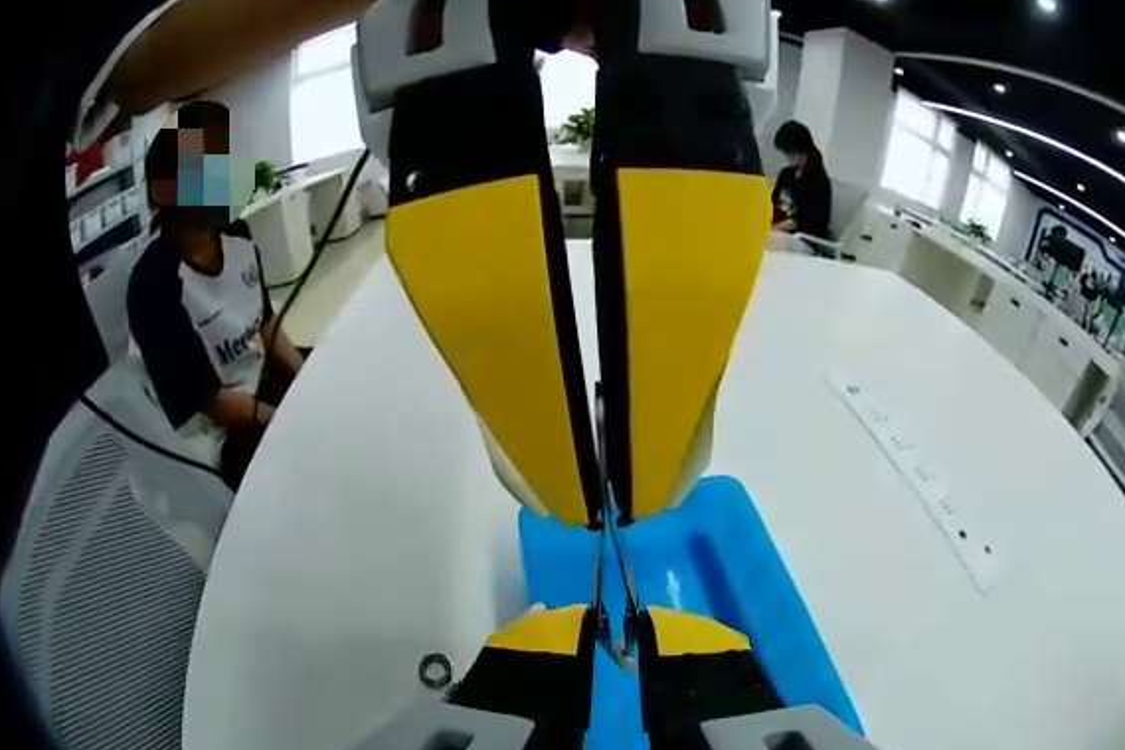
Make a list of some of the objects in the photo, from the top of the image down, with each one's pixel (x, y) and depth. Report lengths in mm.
green potted plant: [578, 129]; 2530 mm
white cabinet: [880, 240]; 2568 mm
white power strip: [973, 551]; 248 mm

